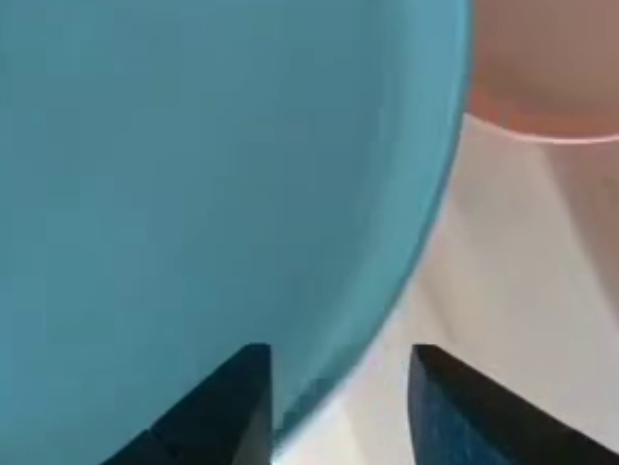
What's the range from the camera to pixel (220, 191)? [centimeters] 13.7 centimeters.
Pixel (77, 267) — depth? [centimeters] 14.0 centimeters.
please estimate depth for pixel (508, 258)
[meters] 0.293 meters.
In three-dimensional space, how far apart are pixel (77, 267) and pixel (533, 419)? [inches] 3.8 inches.
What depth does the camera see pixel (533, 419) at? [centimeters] 7.9 centimeters.
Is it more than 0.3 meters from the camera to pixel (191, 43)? Nope.
